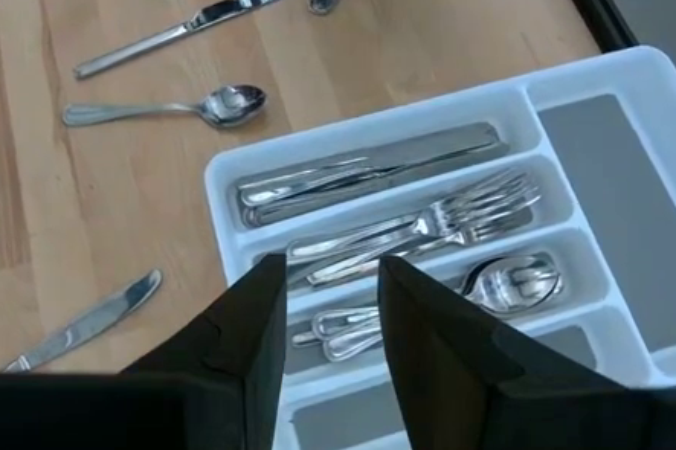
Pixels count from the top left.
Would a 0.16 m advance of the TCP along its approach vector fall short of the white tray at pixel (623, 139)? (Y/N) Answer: Y
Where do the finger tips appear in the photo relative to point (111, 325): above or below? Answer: above
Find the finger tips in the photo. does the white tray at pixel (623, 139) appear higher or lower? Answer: higher
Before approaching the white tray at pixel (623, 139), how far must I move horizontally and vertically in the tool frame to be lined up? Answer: 27.9 cm right, 5.5 cm down
